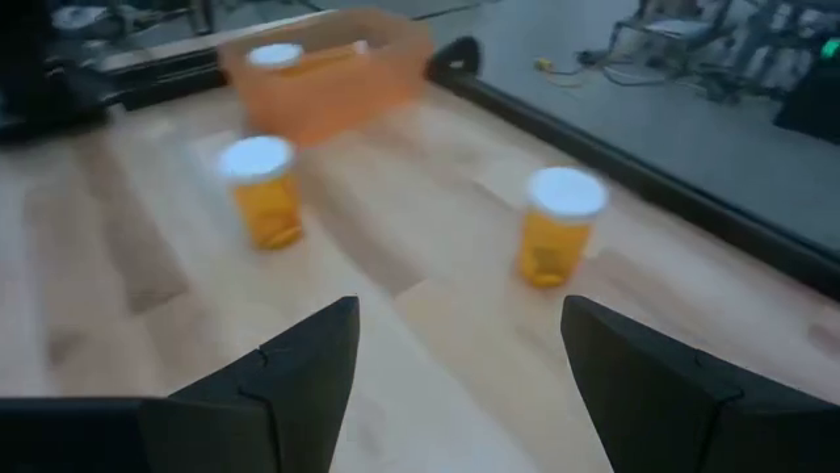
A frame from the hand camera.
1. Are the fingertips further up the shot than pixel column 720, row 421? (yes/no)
yes
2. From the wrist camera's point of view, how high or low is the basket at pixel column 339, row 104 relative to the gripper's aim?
up 3.4 centimeters
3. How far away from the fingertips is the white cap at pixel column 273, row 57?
around 35.7 centimeters
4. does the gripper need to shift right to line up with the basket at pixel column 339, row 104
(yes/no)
no
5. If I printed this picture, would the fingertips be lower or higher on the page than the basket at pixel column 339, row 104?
lower
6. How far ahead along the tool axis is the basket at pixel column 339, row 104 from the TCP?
around 32.1 centimeters
